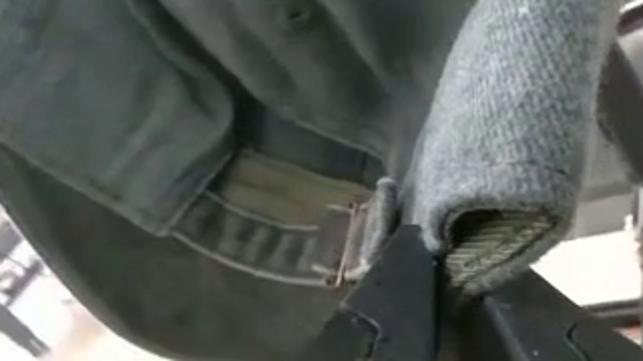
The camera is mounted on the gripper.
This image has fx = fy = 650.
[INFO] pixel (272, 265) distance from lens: 0.168 metres
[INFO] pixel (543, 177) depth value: 0.080 metres
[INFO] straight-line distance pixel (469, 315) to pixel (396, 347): 0.023 metres
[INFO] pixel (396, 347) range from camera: 0.067 metres
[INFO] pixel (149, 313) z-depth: 0.184 metres
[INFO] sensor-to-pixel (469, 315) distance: 0.086 metres
